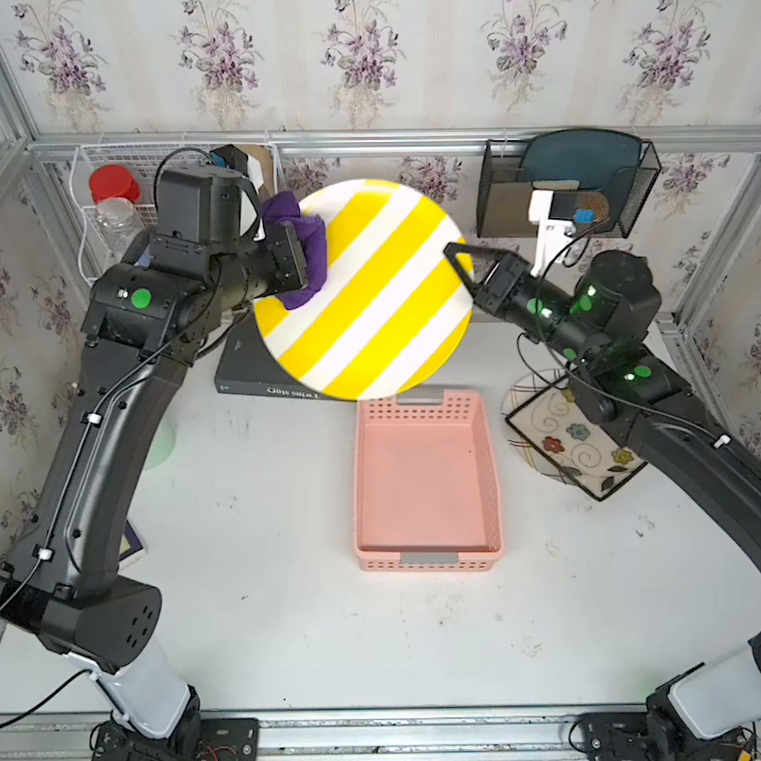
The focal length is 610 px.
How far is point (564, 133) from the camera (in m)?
0.905
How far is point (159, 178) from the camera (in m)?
0.464
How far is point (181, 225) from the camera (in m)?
0.473
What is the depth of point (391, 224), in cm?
69.5
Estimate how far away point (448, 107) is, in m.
0.958
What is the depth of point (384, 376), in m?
0.683
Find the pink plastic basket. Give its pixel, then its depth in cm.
(416, 448), 103.8 cm
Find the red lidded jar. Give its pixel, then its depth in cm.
(104, 181), 92.8 cm
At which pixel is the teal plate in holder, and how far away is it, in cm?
(595, 162), 93.9 cm
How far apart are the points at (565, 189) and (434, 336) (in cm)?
42.9
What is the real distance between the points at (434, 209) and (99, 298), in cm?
38.2
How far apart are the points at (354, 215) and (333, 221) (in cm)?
2.5
